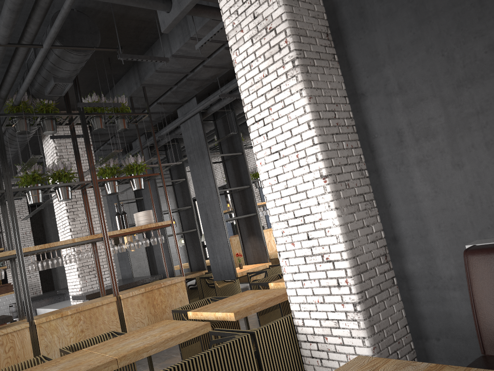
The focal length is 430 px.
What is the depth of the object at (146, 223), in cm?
750.3
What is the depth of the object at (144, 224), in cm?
750.0
